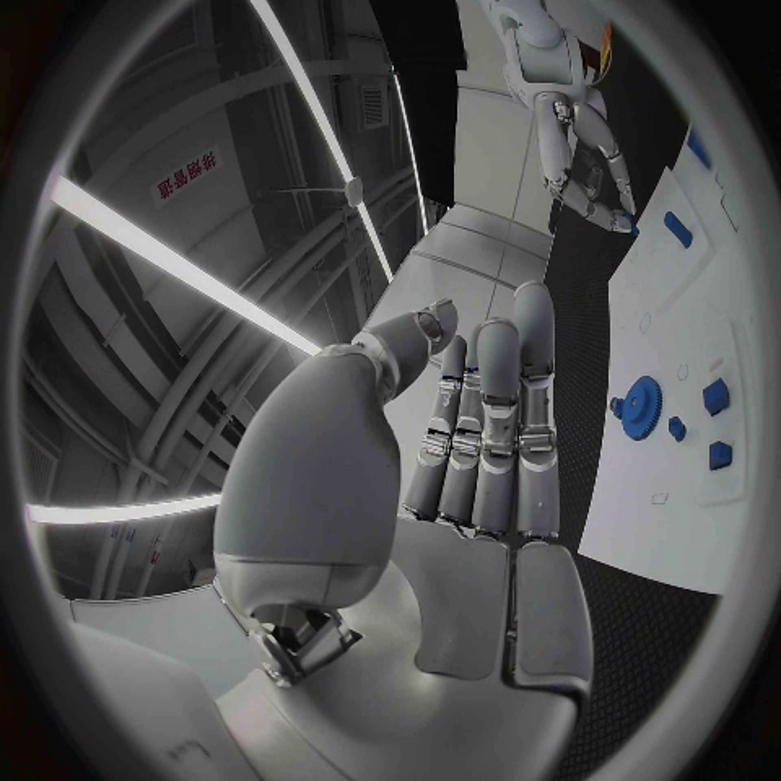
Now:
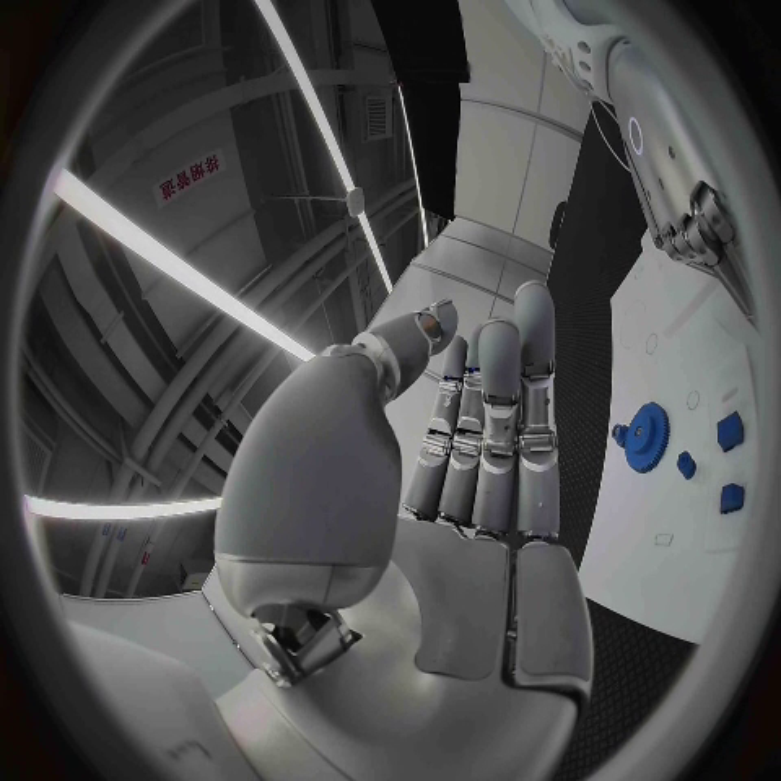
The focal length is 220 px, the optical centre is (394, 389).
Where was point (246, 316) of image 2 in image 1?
[248, 310]
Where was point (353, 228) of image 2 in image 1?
[352, 218]
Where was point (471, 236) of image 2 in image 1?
[470, 223]
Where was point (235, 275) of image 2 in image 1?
[235, 270]
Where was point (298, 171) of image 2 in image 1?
[295, 164]
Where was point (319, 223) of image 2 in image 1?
[318, 215]
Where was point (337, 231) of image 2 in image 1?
[336, 222]
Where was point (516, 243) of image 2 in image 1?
[516, 228]
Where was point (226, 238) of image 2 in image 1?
[226, 234]
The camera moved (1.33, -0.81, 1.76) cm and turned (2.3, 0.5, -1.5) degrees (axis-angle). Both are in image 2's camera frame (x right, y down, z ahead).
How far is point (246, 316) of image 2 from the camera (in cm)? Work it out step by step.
In image 1: (248, 310)
Lens distortion: too large to triangulate
Depth: about 118.8 cm
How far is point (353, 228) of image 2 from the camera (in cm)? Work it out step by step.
In image 1: (352, 218)
Lens distortion: too large to triangulate
Depth: about 216.9 cm
